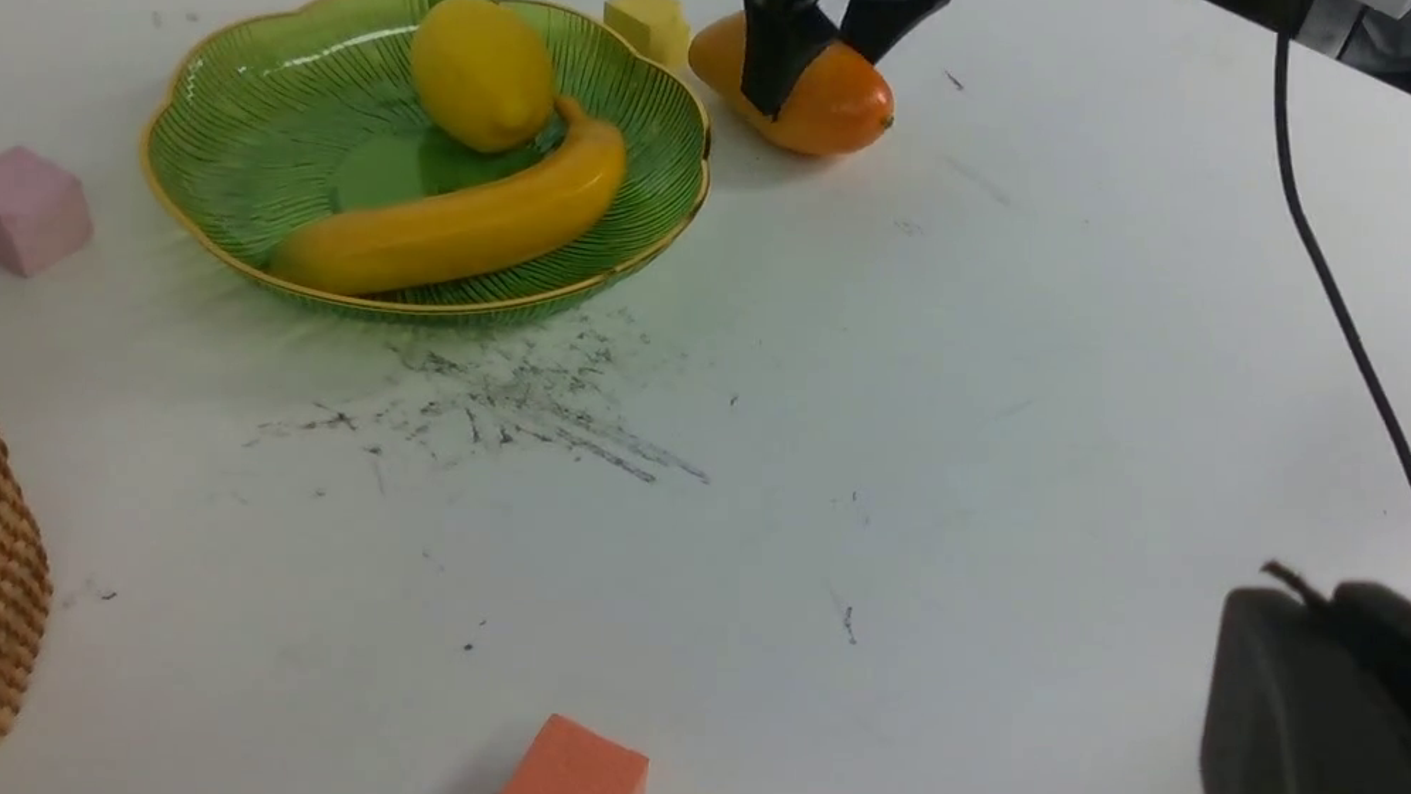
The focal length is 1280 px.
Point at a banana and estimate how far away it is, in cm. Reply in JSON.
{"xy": [476, 230], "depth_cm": 54.7}
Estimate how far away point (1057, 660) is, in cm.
49.3
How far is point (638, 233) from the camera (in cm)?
59.0
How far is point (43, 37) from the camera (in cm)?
65.9
